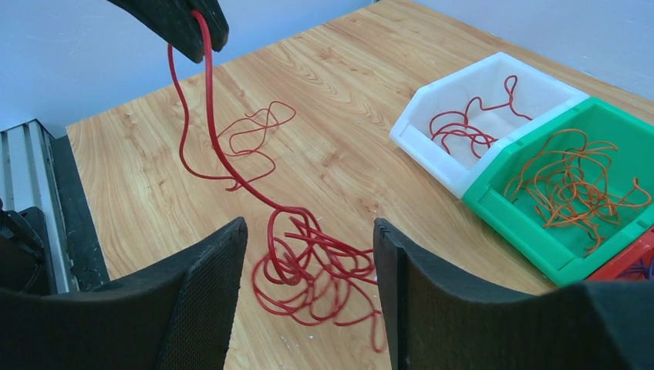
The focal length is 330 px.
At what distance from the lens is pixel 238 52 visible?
2.114 ft

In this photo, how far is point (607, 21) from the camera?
46.4 centimetres

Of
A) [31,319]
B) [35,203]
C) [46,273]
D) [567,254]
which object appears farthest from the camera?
[35,203]

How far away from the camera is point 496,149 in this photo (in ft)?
1.065

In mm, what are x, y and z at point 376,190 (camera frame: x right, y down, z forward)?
(63, 8, 397)

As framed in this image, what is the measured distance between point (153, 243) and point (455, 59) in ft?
1.762

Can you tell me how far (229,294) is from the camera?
0.117 m

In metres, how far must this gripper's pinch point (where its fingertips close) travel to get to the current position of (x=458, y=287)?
0.085

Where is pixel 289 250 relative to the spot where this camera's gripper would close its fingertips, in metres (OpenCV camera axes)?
(-0.030, 0.052, 0.202)

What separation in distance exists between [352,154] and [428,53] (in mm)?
281

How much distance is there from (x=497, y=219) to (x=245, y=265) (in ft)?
0.841

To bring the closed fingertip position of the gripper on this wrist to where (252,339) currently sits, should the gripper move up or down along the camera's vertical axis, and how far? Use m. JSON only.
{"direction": "down", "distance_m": 0.122}

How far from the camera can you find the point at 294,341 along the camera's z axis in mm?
294

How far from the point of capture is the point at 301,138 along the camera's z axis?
464 mm

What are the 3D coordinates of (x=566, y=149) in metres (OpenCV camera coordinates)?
(0.265, -0.036, 0.359)

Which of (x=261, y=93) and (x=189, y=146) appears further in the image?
(x=261, y=93)

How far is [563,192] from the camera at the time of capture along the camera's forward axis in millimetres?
362

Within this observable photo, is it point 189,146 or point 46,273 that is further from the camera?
point 189,146

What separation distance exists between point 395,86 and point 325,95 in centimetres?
11.3

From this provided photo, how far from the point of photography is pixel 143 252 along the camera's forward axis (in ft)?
1.191

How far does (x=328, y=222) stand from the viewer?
0.372m

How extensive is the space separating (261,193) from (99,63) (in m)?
0.379

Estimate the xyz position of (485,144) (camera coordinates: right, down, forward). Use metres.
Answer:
(0.204, -0.049, 0.417)

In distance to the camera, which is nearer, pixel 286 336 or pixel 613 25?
pixel 286 336

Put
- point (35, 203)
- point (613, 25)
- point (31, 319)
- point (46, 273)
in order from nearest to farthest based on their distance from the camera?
point (31, 319) < point (46, 273) < point (35, 203) < point (613, 25)

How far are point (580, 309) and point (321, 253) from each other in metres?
0.321

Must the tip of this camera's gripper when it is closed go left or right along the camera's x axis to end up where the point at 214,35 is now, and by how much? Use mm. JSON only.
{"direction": "left", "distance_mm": 31}
